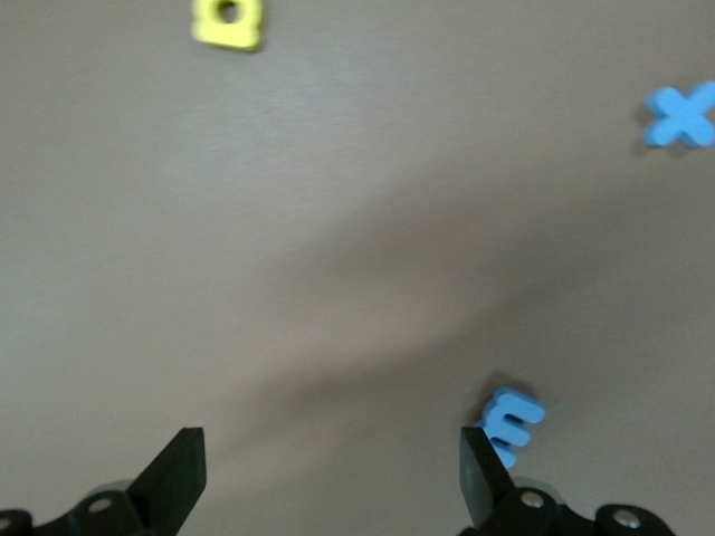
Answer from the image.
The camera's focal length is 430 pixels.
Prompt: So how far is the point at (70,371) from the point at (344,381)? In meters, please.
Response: 0.136

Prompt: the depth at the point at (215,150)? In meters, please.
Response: 0.188

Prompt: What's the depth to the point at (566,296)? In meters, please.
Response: 0.196

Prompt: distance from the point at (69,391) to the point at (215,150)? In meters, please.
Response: 0.142

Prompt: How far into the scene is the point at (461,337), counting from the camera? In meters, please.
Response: 0.202

